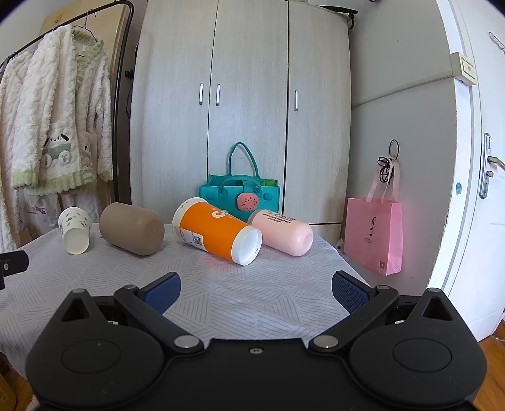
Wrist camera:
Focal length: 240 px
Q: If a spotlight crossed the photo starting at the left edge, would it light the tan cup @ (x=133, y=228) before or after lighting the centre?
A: Before.
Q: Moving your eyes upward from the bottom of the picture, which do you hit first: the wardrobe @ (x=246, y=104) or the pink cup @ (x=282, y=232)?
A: The pink cup.
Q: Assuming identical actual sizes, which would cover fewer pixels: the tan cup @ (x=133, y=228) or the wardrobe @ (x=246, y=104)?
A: The wardrobe.
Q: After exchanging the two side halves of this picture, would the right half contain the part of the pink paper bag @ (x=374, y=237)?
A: No.
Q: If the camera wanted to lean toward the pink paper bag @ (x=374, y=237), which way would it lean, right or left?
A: Right.
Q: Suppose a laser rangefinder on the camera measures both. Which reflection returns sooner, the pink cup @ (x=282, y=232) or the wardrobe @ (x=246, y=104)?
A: The pink cup.
